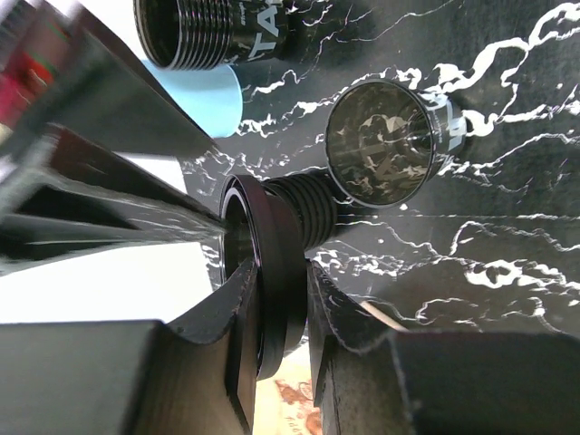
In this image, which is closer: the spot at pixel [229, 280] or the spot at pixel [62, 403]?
the spot at pixel [62, 403]
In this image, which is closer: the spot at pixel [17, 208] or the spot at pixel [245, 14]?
the spot at pixel [17, 208]
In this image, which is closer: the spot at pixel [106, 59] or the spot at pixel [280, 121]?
the spot at pixel [106, 59]
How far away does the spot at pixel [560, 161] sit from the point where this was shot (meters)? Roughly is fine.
approximately 0.25 m
